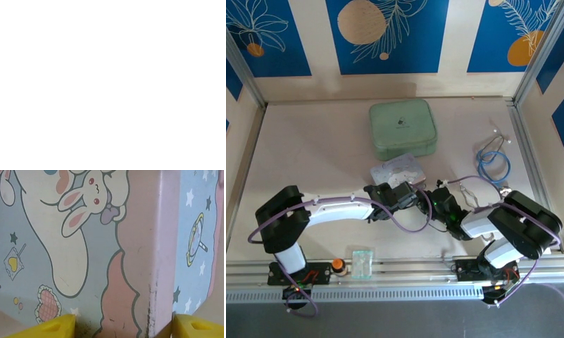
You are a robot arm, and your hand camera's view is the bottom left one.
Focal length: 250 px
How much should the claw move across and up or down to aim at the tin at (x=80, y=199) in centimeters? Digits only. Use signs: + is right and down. [-1.5, -4.9]
